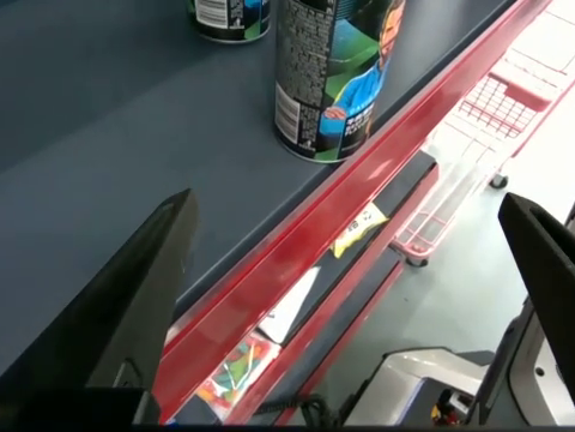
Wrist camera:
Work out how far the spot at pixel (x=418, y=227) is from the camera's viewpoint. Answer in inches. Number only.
46.6
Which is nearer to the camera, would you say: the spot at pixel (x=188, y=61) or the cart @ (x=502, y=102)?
spot at pixel (x=188, y=61)
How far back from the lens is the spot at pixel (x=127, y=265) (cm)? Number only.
9.6
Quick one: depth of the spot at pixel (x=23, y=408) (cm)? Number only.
6.7
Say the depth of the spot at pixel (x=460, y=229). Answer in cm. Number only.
137.3
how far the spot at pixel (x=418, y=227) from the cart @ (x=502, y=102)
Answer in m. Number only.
0.548
